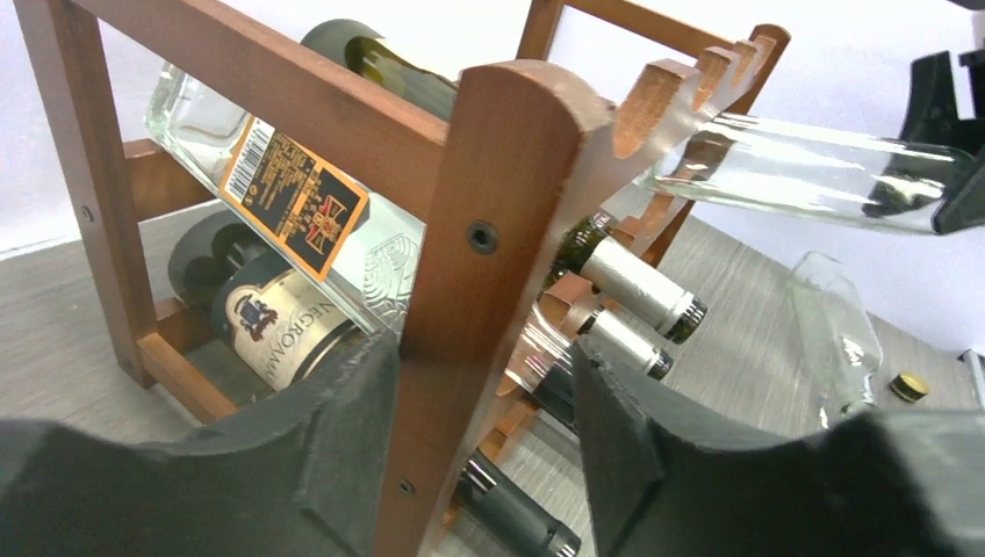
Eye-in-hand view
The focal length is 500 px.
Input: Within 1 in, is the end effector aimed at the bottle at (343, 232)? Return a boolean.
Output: false
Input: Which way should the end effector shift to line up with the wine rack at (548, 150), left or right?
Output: right
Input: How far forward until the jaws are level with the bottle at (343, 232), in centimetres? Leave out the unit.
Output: 6.8
